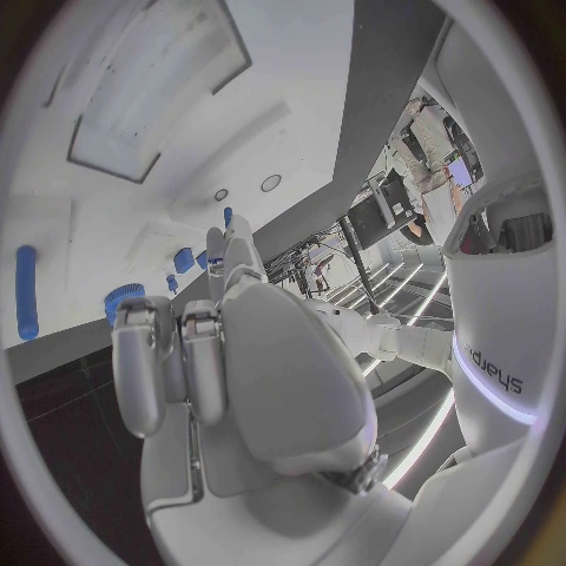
Which is nearer to us in this shot, the surface at column 355, row 144 or the surface at column 370, row 153?
=> The surface at column 355, row 144.
Compare the depth of the surface at column 269, row 267 and the surface at column 257, row 228. Which is farther?
=> The surface at column 269, row 267.
what depth is the surface at column 375, row 327 at
In cm, please.
=> 39.6 centimetres.
Seen from the camera, which is farther off, the surface at column 142, row 186 or the surface at column 359, row 202?
=> The surface at column 359, row 202.
